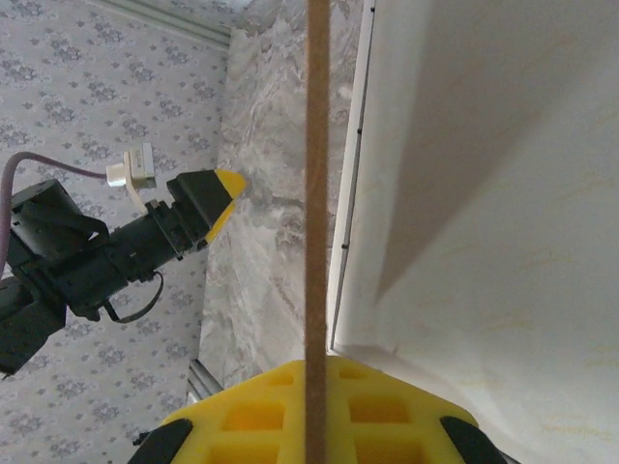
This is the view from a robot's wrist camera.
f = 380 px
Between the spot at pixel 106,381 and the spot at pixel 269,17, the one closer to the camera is the spot at pixel 269,17.
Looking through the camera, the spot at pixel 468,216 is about 0.280 meters away.
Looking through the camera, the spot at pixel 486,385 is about 0.256 meters away.
